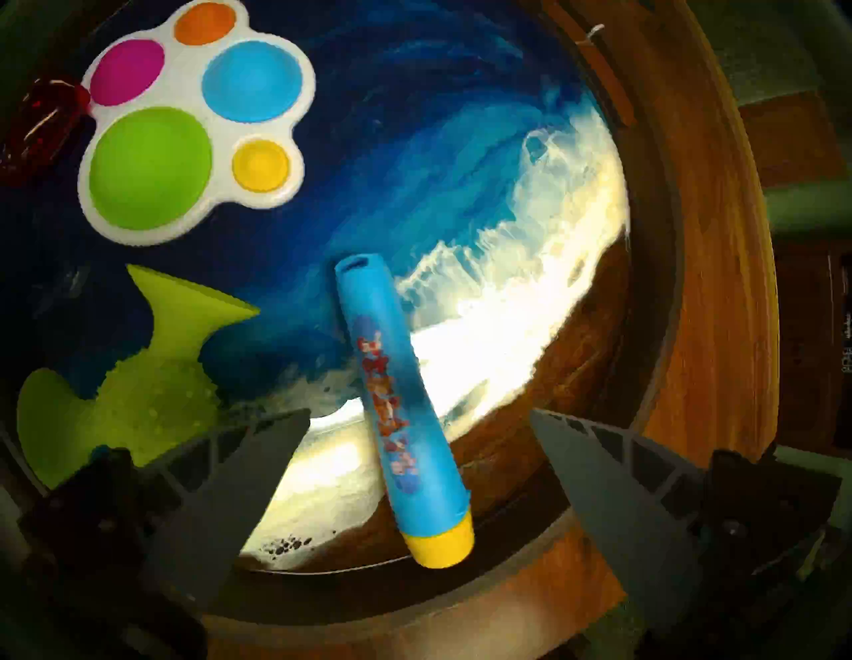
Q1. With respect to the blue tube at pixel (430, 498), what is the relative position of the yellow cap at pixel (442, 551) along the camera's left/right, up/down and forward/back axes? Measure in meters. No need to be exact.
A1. 0.01 m right / 0.03 m down / 0.00 m forward

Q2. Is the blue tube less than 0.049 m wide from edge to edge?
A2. yes

